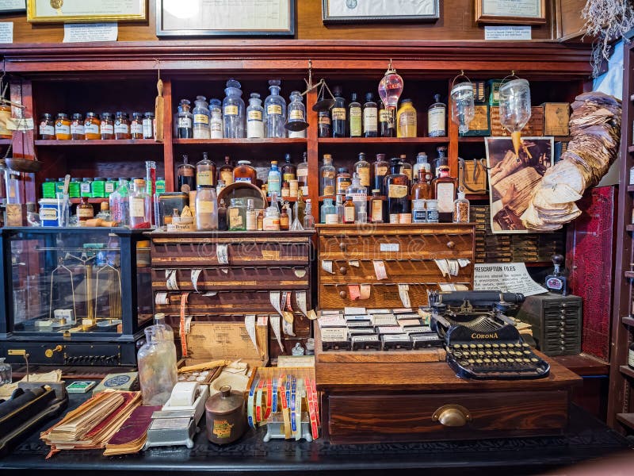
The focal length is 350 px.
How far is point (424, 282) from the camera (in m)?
1.035
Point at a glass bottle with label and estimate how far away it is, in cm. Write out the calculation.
Position in the image: (397, 192)
Endpoints: (395, 157), (398, 222)
Size in the image = √((398 - 395)² + (222 - 157)²) = 65 px
Actual size ≈ 20.9 cm
Depth = focal length · actual size / size in the image = 350 · 20.9 / 65 = 112.5 cm
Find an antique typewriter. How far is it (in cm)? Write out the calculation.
Position in the image: (483, 335)
Endpoints: (429, 293), (540, 377)
Size in the image = √((540 - 429)² + (377 - 293)²) = 139 px
Actual size ≈ 31.8 cm
Depth = focal length · actual size / size in the image = 350 · 31.8 / 139 = 80.1 cm
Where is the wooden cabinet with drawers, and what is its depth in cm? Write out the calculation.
Position in the image: (233, 277)
Endpoints: (152, 269), (311, 285)
Size in the image = √((311 - 152)² + (285 - 269)²) = 160 px
Actual size ≈ 46.1 cm
Depth = focal length · actual size / size in the image = 350 · 46.1 / 160 = 100.8 cm
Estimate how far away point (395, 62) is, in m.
1.113
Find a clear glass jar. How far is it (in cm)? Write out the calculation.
Position in the image: (157, 366)
Endpoints: (156, 327), (156, 404)
Size in the image = 404 - 327 = 77 px
Actual size ≈ 18.4 cm
Depth = focal length · actual size / size in the image = 350 · 18.4 / 77 = 83.6 cm
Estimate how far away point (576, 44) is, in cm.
112.1
